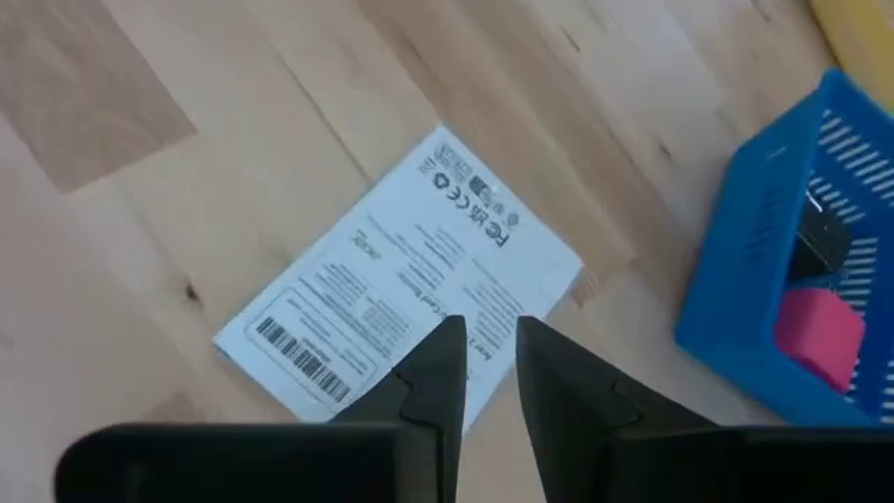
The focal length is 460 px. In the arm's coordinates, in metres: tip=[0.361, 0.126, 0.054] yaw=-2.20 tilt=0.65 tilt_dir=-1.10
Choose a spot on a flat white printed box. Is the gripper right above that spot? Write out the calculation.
Flat white printed box: at (398, 285)
Going straight down, the gripper lands at: (416, 338)
Offset right in the image ~ -0.012 m
Offset up in the image ~ 0.018 m
Image right, in the arm's axes = (cos(yaw), sin(yaw)) = (cos(-2.20), sin(-2.20)) = (-0.589, -0.808)
Image up, in the arm's axes = (-sin(yaw), cos(yaw)) = (0.808, -0.589)
Move = offset right * image right + offset up * image up = -0.012 * (-0.589, -0.808) + 0.018 * (0.808, -0.589) = (0.022, -0.001) m
Goal = tip + move = (0.361, 0.126) + (0.022, -0.001) = (0.383, 0.125) m
Length of the move = sqrt(0.022**2 + (-0.001)**2) = 0.022 m
Lined up (within 0.02 m)? 0.022 >= 0.02, so no
